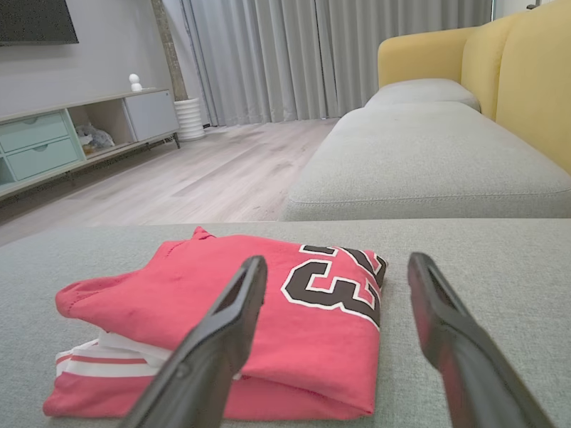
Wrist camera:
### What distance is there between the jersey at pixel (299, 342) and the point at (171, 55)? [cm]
about 354 centimetres

